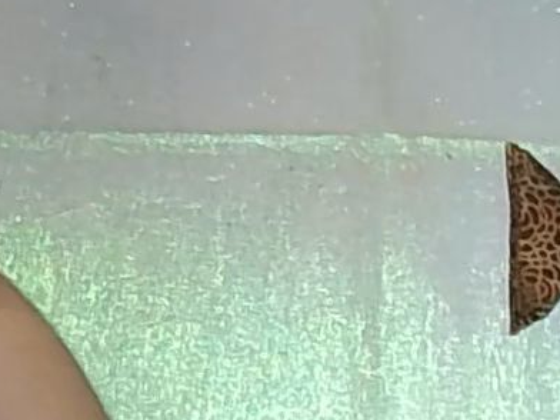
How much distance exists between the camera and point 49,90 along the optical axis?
2.030 feet

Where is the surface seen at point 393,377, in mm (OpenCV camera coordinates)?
(74, 110, 568)

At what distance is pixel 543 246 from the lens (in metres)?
0.584

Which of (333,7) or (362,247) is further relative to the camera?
(333,7)

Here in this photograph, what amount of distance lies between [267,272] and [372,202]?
3.47 inches

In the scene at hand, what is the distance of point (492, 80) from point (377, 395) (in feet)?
0.800

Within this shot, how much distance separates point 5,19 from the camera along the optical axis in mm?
632

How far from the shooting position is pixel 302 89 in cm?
62.9

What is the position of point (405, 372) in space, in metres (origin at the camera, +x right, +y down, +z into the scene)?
(0.082, 0.106, 0.569)

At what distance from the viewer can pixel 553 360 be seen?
57.6 cm

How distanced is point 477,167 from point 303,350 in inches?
7.02

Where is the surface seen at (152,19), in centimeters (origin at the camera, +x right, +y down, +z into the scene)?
(-9.4, -14.0, 65.1)

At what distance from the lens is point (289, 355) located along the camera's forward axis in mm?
568

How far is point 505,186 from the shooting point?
0.606m

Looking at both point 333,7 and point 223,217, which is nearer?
point 223,217

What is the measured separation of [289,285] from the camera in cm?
58.3

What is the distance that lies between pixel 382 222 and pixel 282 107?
0.108 m

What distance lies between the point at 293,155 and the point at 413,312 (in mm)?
136

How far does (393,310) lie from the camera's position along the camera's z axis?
581 millimetres

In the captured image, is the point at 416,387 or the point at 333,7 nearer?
the point at 416,387

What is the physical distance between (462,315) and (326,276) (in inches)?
3.69
